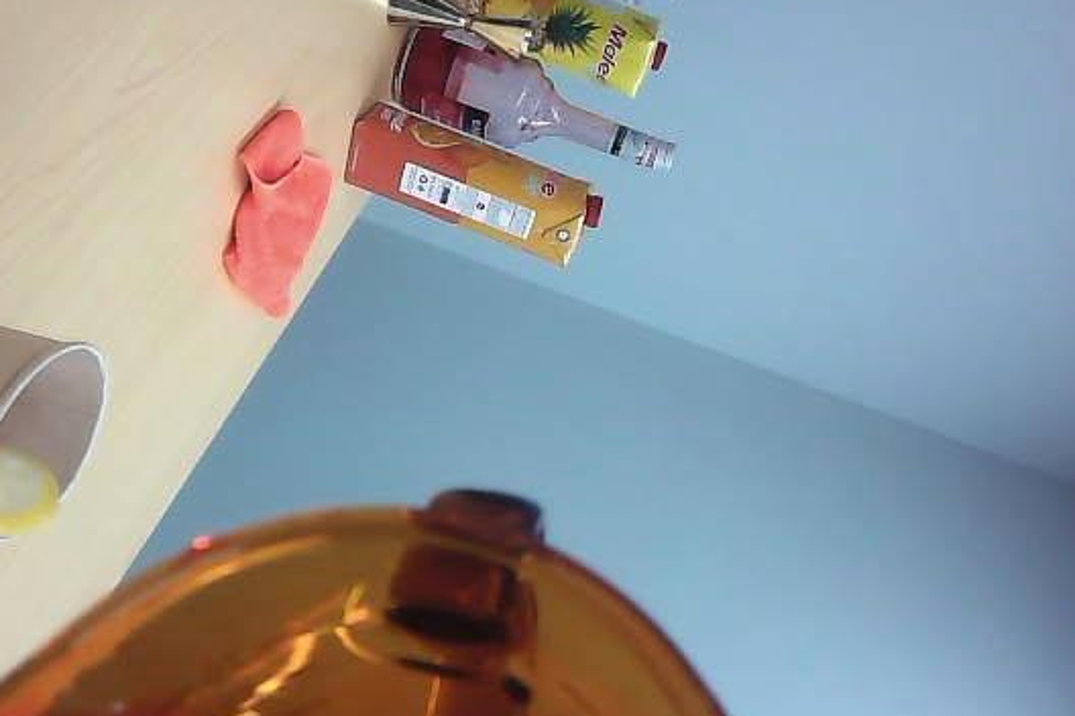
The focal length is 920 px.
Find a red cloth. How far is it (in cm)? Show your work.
Location: (284, 202)
Endpoints: (263, 308), (294, 111)
Span in pixels = sqrt((294 - 263)^2 + (308 - 111)^2) = 199 px
Physical span ≈ 16.1 cm
Depth = focal length * physical span / span in pixels = 920 * 16.1 / 199 = 74.4 cm
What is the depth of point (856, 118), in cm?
202.3
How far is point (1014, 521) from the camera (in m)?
2.404
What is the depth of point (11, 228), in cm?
42.4
